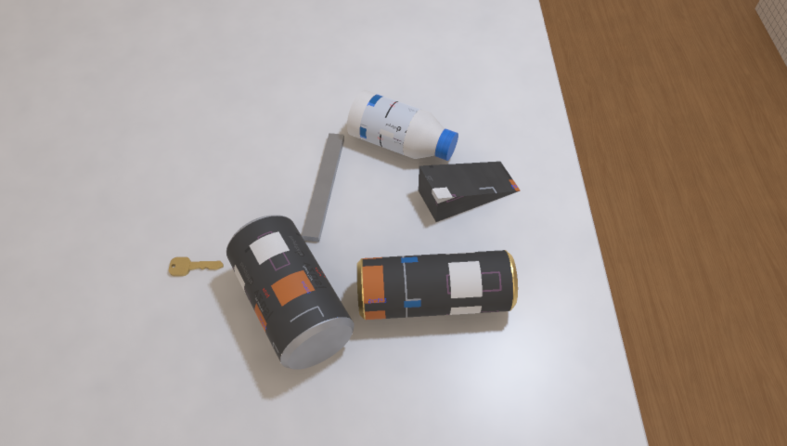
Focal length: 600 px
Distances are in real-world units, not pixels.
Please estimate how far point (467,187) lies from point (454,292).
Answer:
12.7 centimeters
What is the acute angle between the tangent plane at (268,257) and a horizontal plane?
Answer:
7°
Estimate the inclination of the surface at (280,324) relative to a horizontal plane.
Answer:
39°
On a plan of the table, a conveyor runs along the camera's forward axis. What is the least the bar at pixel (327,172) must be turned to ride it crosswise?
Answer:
82°
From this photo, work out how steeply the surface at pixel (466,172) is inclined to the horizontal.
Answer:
23°
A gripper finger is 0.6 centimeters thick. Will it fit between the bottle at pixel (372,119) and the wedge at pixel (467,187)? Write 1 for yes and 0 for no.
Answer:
1
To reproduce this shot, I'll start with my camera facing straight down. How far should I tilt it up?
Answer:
33°
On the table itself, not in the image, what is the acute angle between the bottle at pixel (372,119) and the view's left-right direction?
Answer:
26°
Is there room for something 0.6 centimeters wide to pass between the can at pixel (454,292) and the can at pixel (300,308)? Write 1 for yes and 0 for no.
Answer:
1
